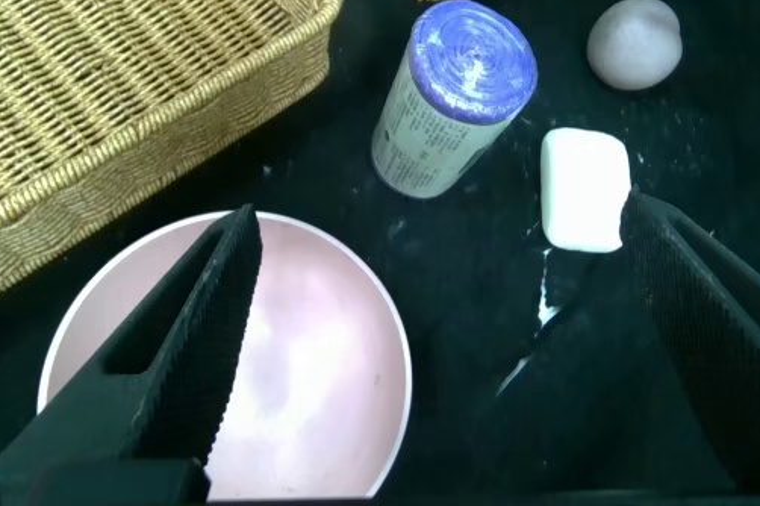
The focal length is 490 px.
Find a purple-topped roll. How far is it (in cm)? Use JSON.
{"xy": [465, 81], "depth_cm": 22.3}
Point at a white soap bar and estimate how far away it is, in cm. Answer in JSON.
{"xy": [586, 185], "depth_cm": 33.3}
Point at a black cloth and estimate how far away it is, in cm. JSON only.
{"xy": [759, 137], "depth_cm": 41.0}
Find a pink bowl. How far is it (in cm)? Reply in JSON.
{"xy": [314, 421], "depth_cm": 26.7}
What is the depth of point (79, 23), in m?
0.299
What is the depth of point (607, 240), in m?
0.326
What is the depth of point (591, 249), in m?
0.328
